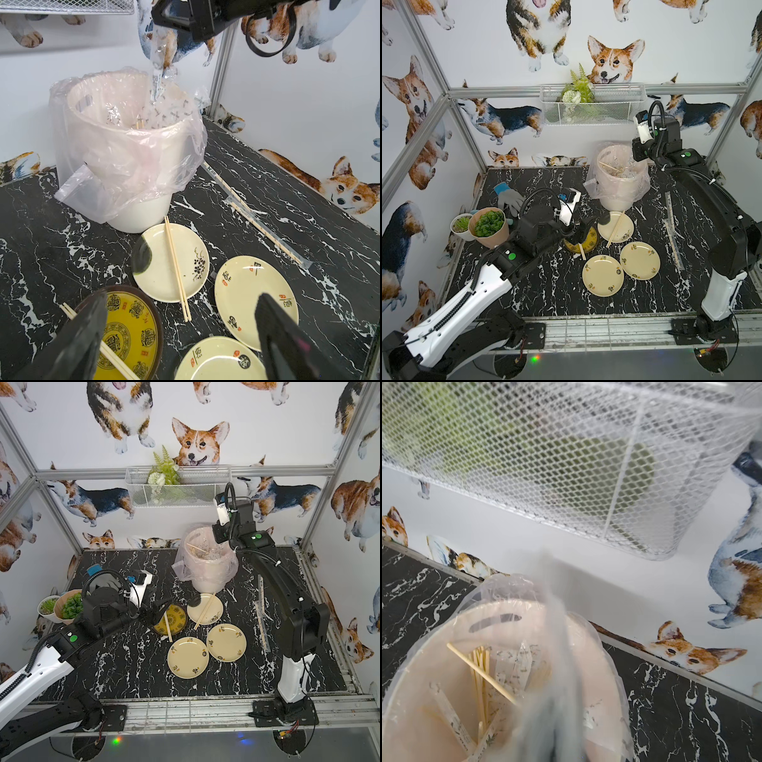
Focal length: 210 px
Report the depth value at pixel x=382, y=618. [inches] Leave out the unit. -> 16.9
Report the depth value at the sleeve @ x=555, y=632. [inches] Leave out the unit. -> 9.6
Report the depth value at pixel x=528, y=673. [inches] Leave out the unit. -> 10.1
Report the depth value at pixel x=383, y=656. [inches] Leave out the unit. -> 15.2
